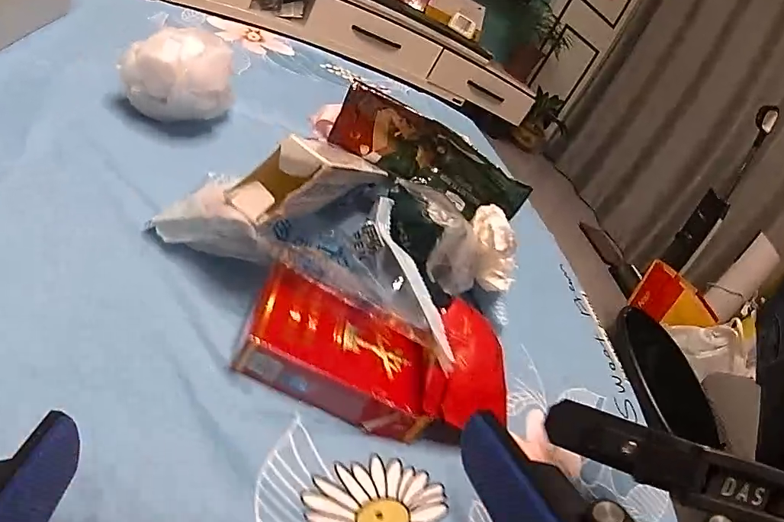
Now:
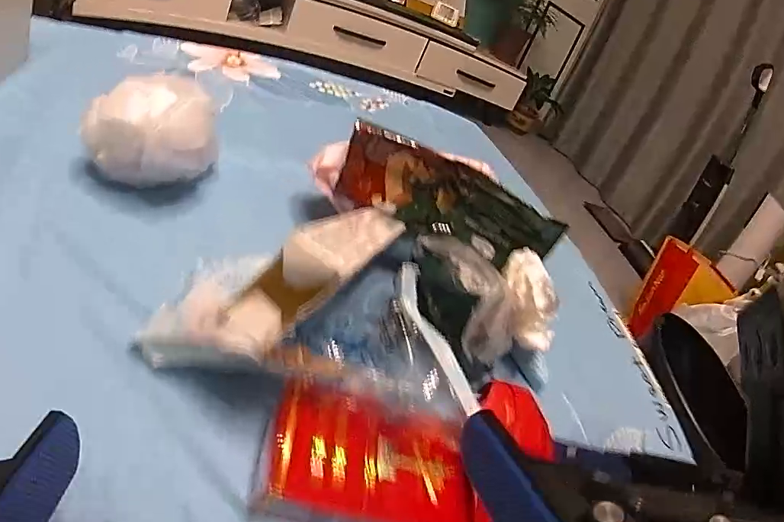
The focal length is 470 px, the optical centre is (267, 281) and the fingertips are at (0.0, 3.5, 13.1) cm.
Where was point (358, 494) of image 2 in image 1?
[325, 355]
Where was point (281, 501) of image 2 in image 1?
[258, 350]
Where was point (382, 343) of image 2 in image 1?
[356, 254]
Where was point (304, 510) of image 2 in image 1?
[278, 362]
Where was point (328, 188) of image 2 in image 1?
[323, 137]
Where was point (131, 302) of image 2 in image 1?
[148, 201]
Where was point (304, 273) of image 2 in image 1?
[295, 162]
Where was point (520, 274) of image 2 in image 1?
[485, 223]
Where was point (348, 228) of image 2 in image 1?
[336, 153]
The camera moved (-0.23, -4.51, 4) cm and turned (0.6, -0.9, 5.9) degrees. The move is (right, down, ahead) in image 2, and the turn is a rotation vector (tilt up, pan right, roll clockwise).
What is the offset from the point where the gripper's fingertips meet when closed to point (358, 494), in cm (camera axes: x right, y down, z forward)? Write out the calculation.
In image 1: (325, 355)
Lens distortion: too large to triangulate
Depth by eye ≈ 15.3 cm
Right of the camera ≈ 3.2 cm
Down from the camera ≈ 7.6 cm
Offset = (right, down, depth) − fingertips = (3.2, 7.6, 15.3) − (0.0, 3.5, 13.1) = (3.2, 4.1, 2.2) cm
Would the fingertips close on that exact spot? no
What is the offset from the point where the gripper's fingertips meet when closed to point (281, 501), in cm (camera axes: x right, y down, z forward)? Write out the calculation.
In image 1: (258, 350)
Lens distortion: too large to triangulate
Depth by eye ≈ 14.7 cm
Right of the camera ≈ 0.4 cm
Down from the camera ≈ 7.5 cm
Offset = (right, down, depth) − fingertips = (0.4, 7.5, 14.7) − (0.0, 3.5, 13.1) = (0.4, 4.0, 1.6) cm
Would the fingertips close on that exact spot? no
